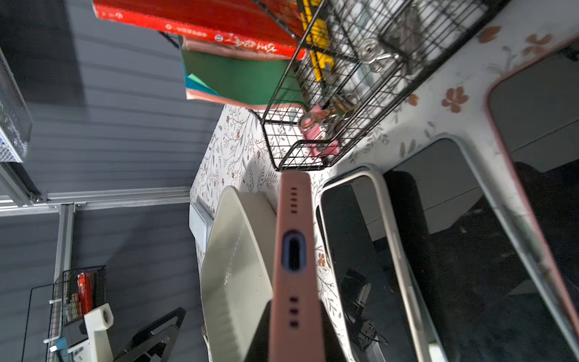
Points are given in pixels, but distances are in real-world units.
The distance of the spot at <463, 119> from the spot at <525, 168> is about 0.048 meters.
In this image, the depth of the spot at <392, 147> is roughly 0.211 meters.
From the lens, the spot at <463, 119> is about 0.162 meters away.
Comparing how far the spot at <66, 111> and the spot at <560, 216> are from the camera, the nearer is the spot at <560, 216>.
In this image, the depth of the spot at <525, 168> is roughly 0.131 meters.
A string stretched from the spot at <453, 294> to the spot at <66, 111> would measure 0.725 meters.
